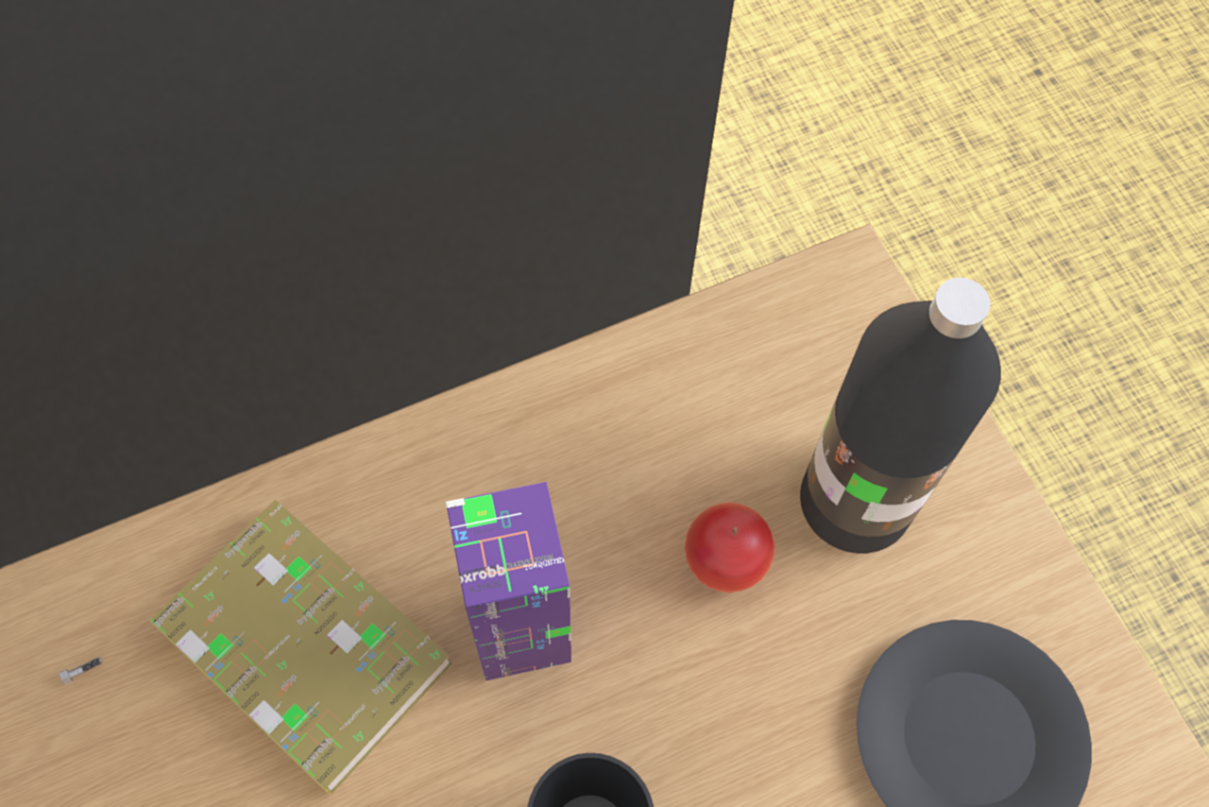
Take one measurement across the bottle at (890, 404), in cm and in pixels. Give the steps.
Physical size ≈ 8.6 cm
Endpoints: (846, 375), (960, 451)
Size in the image = √((960 - 846)² + (451 - 375)²) = 137 px
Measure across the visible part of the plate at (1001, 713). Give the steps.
Physical size ≈ 16.1 cm
Endpoints: (858, 713), (1084, 713)
Size in the image = 1084 - 858 = 226 px
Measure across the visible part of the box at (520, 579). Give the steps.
Physical size ≈ 6.3 cm
Endpoints: (462, 592), (565, 570)
Size in the image = √((565 - 462)² + (592 - 570)²) = 105 px
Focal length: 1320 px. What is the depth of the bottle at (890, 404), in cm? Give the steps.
Depth = focal length · physical size / size in the image = 1320 · 8.6 / 137 = 82.9 cm
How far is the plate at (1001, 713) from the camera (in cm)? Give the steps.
Depth = focal length · physical size / size in the image = 1320 · 16.1 / 226 = 94.0 cm
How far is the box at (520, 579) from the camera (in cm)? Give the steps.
Depth = focal length · physical size / size in the image = 1320 · 6.3 / 105 = 79.2 cm
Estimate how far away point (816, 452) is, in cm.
94.8
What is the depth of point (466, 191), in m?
1.317
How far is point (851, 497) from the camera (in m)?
0.913
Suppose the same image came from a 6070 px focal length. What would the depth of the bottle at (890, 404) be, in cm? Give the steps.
Depth = focal length · physical size / size in the image = 6070 · 8.6 / 137 = 381.0 cm
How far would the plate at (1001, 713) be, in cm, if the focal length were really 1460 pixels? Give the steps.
Depth = focal length · physical size / size in the image = 1460 · 16.1 / 226 = 104.0 cm
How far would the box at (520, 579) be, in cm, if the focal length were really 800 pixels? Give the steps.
Depth = focal length · physical size / size in the image = 800 · 6.3 / 105 = 48.0 cm
